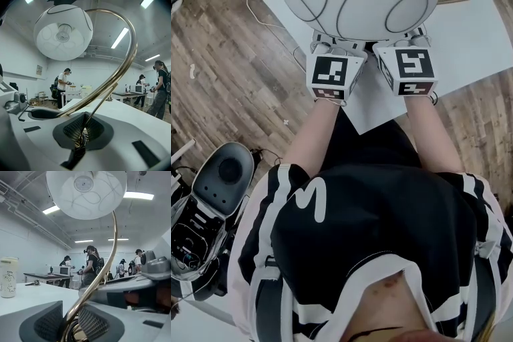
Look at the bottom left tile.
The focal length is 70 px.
Question: The white patterned jar seen at <8, 277> — depth? Answer in feet.
Answer: 0.6

Question: How far does pixel <37, 212> lie from the point of view of this shot? Answer in feet.
Answer: 8.4

Question: How far away from the viewer does pixel <47, 229> sit? Answer in feet.
Answer: 11.9

Question: Please tell me the depth of pixel <16, 296> as seen from the camera. Answer in feet.
Answer: 0.7

Question: From where this photo was taken, how far away is pixel <23, 263>? Answer in feet.
Answer: 7.9

Question: How far from the camera would you say pixel <58, 290> is? Answer in feet.
Answer: 1.6

Question: Guess how far pixel <56, 228> is from the lens. Answer in feet.
Answer: 14.6

